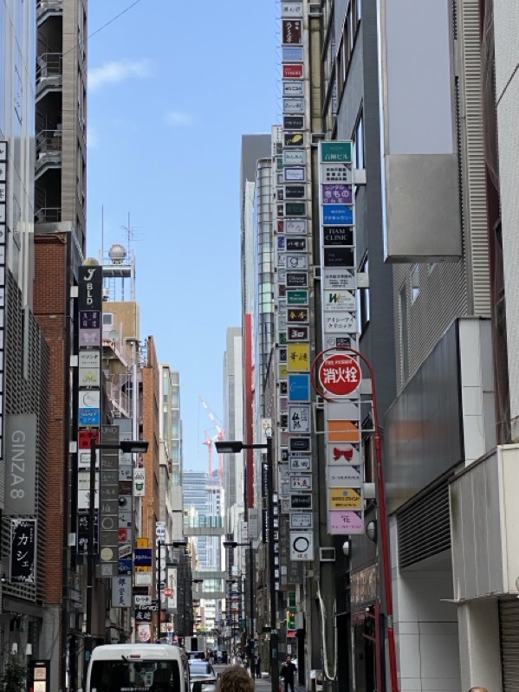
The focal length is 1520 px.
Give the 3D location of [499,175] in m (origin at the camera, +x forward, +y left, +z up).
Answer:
(20.46, -3.22, 2.29)

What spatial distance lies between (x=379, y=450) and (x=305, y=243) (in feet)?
126

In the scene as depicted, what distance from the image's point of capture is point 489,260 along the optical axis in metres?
22.1

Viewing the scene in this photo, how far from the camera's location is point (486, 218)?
22.3 meters

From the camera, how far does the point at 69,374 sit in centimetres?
7034

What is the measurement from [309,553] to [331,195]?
876 inches

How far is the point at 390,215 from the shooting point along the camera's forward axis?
2373 centimetres

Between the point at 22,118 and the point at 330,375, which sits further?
the point at 22,118

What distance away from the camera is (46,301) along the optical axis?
67.2 m

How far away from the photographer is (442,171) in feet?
77.8

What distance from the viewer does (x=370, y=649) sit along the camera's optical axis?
42.0 metres

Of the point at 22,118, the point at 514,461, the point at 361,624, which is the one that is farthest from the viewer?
the point at 22,118

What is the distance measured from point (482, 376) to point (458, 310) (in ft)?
8.51

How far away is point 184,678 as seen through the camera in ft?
90.8

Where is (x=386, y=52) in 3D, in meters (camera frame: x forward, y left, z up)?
(23.87, -1.99, 4.63)

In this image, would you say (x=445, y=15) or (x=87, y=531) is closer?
(x=445, y=15)

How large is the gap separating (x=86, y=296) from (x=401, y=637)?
42953 millimetres

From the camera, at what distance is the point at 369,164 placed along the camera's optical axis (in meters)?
39.4

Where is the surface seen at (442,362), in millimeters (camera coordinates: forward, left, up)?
(23912, -2861, -255)

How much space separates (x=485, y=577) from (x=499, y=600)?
216 centimetres

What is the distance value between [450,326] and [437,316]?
373 centimetres

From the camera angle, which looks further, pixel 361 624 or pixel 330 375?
pixel 361 624

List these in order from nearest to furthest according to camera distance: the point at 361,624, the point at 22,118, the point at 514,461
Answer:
the point at 514,461
the point at 361,624
the point at 22,118
